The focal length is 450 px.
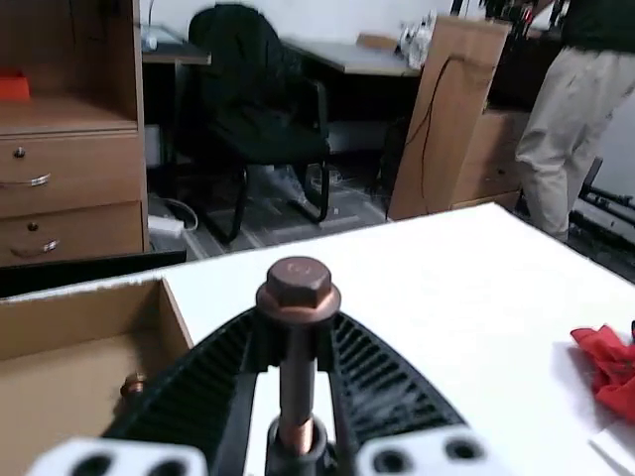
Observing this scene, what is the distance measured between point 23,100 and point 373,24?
5.707ft

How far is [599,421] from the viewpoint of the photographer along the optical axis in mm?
358

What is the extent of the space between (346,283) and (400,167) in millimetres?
1676

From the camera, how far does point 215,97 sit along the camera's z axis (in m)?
1.711

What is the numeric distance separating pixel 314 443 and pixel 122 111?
43.92 inches

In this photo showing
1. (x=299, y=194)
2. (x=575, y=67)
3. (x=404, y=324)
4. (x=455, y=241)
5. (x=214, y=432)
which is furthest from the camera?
(x=299, y=194)

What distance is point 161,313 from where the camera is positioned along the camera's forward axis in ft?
1.178

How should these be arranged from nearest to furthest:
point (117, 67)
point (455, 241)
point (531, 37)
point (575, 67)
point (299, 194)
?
1. point (455, 241)
2. point (117, 67)
3. point (575, 67)
4. point (531, 37)
5. point (299, 194)

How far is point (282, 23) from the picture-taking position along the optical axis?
2021 mm

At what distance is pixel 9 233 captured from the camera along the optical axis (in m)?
1.012

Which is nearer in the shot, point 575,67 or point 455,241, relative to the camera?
point 455,241

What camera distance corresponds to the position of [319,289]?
4.48 inches

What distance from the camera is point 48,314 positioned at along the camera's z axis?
321mm

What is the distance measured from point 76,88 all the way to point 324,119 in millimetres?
967

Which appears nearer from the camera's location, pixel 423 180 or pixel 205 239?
pixel 205 239

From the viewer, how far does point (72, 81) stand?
1.165 m

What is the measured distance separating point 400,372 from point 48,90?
1319 mm

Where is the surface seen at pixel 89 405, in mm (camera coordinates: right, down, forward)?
(-152, 111, 300)

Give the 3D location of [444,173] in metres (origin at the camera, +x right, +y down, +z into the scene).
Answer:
(0.527, -0.273, 1.877)

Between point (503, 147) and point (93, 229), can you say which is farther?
point (503, 147)

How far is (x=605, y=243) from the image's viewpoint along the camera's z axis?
2.240m

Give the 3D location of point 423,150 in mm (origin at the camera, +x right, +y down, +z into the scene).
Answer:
(456, -382, 1945)

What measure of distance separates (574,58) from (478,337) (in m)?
1.393
